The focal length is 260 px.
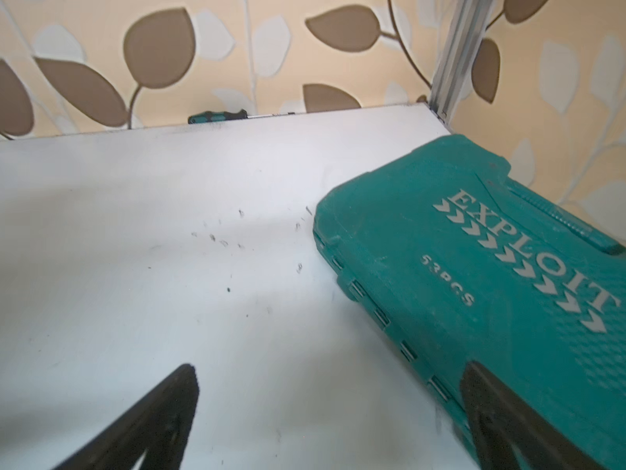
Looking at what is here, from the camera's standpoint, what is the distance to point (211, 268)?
0.242 metres

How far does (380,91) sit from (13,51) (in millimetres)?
496

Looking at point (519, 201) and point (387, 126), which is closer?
point (519, 201)

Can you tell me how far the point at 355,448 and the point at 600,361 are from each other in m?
0.143

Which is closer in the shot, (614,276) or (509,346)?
(509,346)

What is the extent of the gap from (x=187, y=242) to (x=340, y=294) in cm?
15.6

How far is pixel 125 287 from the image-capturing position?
231 mm

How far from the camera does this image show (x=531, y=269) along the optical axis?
0.559ft

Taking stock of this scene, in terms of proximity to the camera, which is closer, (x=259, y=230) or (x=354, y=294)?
(x=354, y=294)

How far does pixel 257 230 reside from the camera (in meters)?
0.268

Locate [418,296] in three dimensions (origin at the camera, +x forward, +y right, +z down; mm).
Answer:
(163, 66, 36)

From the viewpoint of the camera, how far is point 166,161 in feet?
1.131

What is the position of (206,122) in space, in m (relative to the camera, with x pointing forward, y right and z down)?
(0.406, -0.161, -0.160)

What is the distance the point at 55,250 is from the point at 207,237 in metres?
0.137

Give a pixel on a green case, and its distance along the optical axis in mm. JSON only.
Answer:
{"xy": [511, 284], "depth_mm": 164}

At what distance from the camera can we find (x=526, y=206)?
8.01 inches

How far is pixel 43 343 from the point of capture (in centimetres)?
20.4

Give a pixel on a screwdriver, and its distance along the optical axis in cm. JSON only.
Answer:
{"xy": [216, 117], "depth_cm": 40.9}

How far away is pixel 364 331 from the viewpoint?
0.673 ft
